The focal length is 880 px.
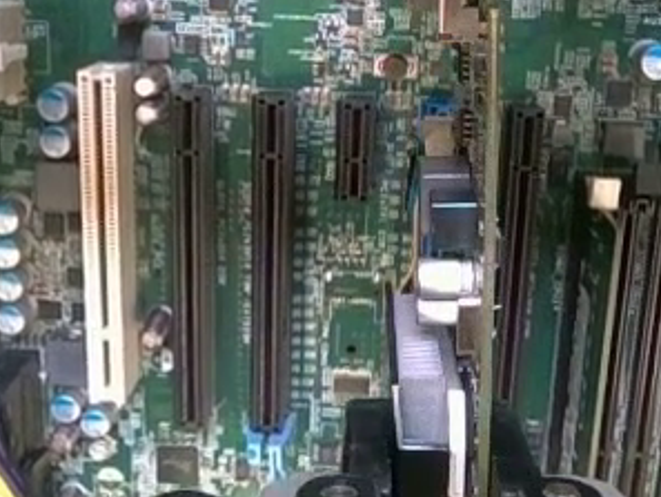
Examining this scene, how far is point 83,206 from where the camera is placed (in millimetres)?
214

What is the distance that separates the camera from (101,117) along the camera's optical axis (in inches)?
8.19

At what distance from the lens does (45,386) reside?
0.788ft

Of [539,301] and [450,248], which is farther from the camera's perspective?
[539,301]

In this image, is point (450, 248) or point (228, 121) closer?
point (450, 248)

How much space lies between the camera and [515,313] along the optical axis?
222 millimetres

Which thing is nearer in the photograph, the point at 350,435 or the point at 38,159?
the point at 350,435

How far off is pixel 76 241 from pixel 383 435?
4.53 inches

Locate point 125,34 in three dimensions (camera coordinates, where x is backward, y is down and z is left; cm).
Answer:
(-21.3, -5.2, 5.0)

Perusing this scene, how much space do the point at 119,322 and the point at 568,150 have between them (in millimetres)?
120

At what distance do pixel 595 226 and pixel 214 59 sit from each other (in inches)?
4.08

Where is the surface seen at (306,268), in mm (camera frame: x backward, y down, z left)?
(-231, 5, 6)

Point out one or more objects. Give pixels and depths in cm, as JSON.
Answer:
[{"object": "motherboard", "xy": [326, 348], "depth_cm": 23.8}, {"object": "gpu", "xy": [441, 261], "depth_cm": 15.5}]

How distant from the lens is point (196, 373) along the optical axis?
0.768 ft

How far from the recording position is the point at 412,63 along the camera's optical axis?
0.210 m

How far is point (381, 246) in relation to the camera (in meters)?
0.227

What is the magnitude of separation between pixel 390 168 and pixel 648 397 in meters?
0.093

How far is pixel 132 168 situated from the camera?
222mm
